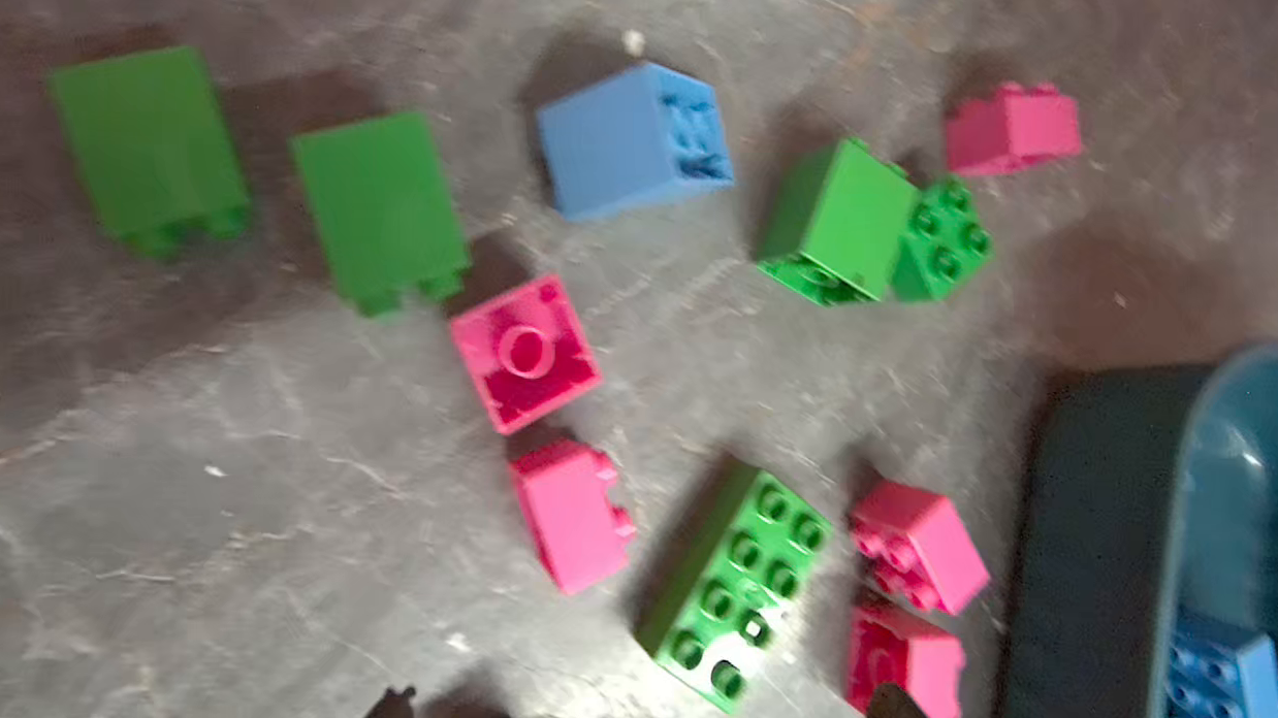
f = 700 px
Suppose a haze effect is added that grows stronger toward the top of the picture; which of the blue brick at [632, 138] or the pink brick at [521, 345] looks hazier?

the blue brick

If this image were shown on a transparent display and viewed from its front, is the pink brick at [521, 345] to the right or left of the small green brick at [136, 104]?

right

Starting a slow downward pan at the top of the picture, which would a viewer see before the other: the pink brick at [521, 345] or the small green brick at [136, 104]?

the small green brick

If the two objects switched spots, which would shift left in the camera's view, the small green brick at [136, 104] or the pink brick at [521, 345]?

the pink brick

